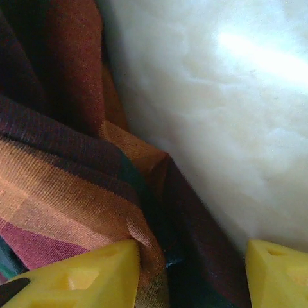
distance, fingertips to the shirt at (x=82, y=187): 4.6 centimetres
